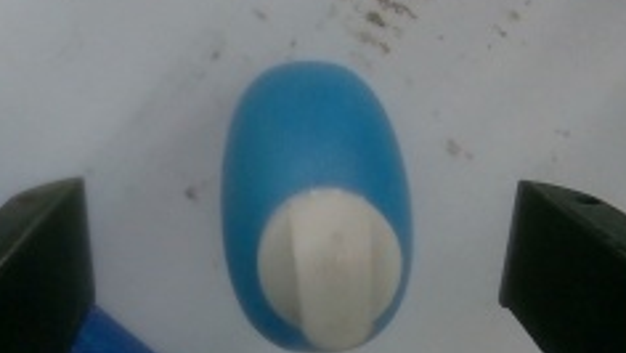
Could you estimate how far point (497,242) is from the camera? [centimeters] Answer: 33 centimeters.
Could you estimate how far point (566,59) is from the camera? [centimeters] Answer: 32 centimeters.
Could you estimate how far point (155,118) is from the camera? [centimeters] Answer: 31 centimeters.
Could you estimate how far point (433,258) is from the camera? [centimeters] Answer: 33 centimeters.
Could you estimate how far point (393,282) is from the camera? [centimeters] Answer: 13 centimeters.
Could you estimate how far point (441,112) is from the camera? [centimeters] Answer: 32 centimeters.
